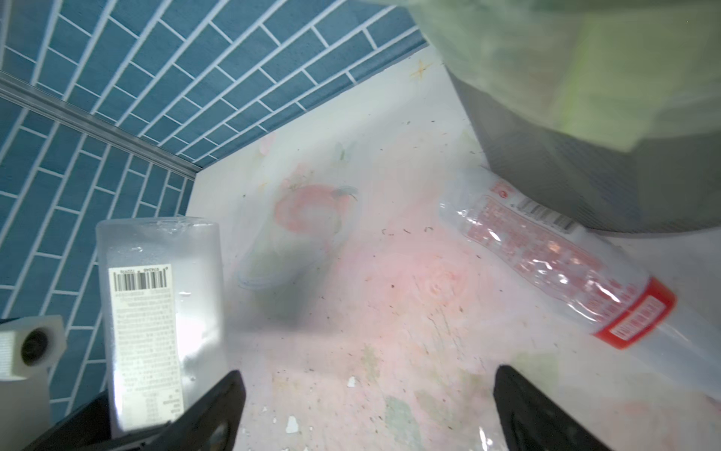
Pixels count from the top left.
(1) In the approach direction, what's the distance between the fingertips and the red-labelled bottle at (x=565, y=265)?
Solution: Around 7.1 cm forward.
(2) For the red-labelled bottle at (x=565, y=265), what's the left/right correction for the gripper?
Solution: 12.6 cm to the right to line up with the red-labelled bottle at (x=565, y=265).
